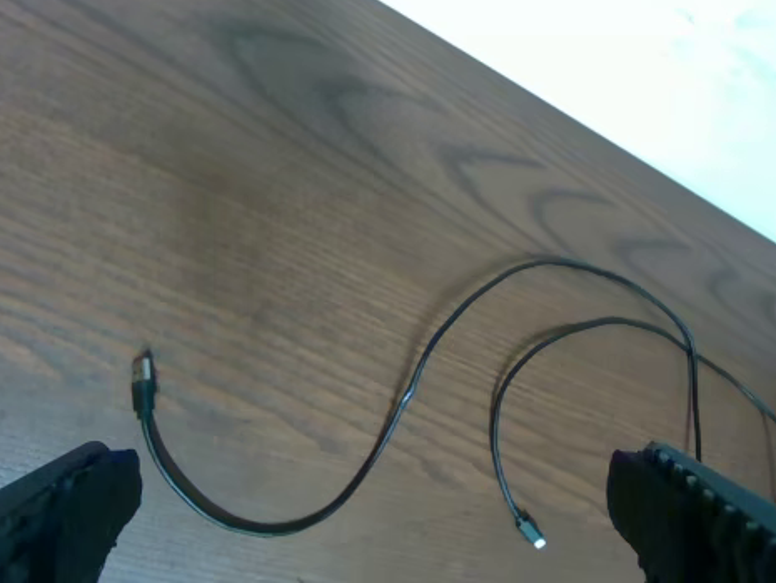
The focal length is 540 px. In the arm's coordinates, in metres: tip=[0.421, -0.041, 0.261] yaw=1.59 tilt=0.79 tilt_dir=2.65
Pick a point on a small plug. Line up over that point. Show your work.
Small plug: at (528, 527)
Spot straight below the gripper: (180, 420)
Gap right in the image ~ 0.261 m
Gap up in the image ~ -0.083 m
Image right, in the arm's axes = (cos(yaw), sin(yaw)) = (cos(1.59), sin(1.59)) = (-0.019, 1.000)
Image up, in the arm's axes = (-sin(yaw), cos(yaw)) = (-1.000, -0.019)
Move = gap right * image right + gap up * image up = 0.261 * (-0.019, 1.000) + (-0.083) * (-1.000, -0.019) = (0.078, 0.263) m
Target = tip + move = (0.421, -0.041) + (0.078, 0.263) = (0.499, 0.222) m
Length of the move = sqrt(0.078**2 + 0.263**2) = 0.274 m
Lined up before the move (within 0.02 m)? 0.274 >= 0.02, so no
